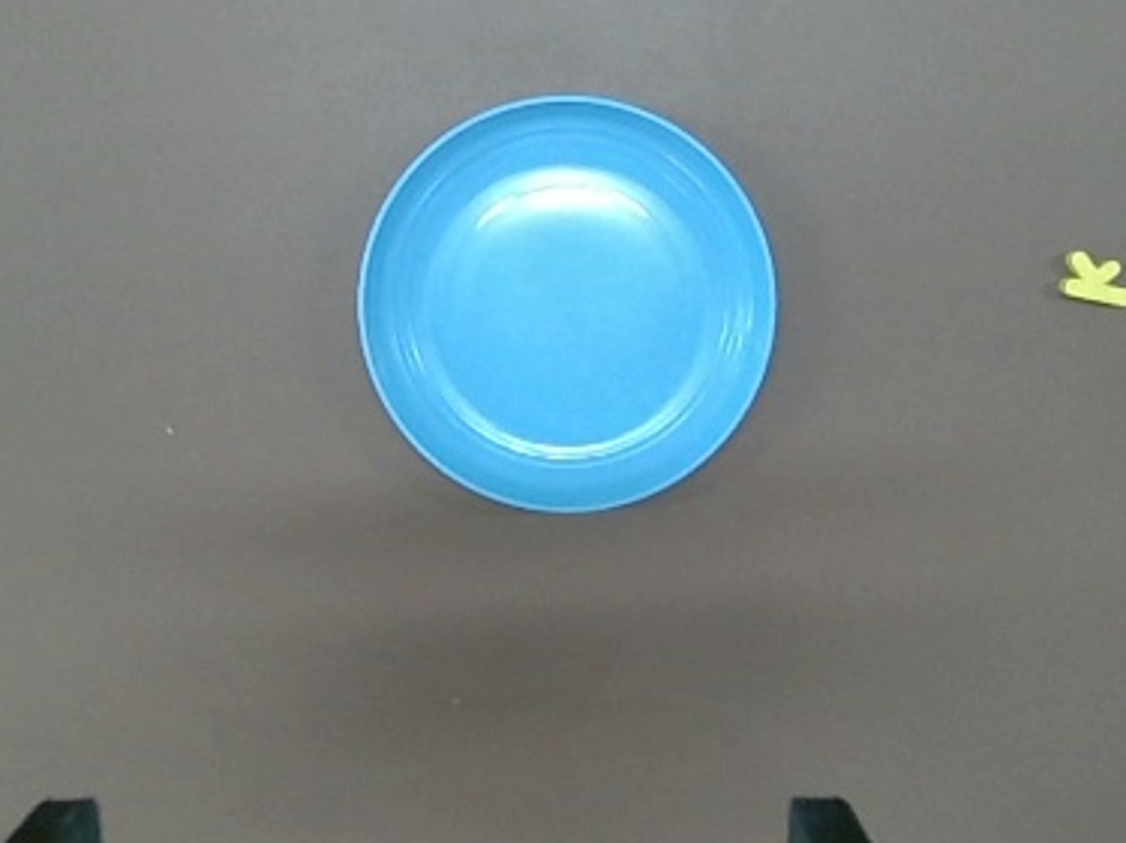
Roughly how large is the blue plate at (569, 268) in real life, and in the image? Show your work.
Real size ≈ 19.6 cm
Edges: (567, 97), (567, 511)
Apparent size = 511 - 97 = 414 px
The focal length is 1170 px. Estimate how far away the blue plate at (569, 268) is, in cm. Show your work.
Distance = focal length · real size / apparent size = 1170 · 19.6 / 414 = 55.4 cm
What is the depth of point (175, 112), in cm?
56.9
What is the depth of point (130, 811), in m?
0.620
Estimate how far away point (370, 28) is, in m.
0.560
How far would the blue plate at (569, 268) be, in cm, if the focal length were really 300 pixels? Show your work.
Distance = focal length · real size / apparent size = 300 · 19.6 / 414 = 14.2 cm
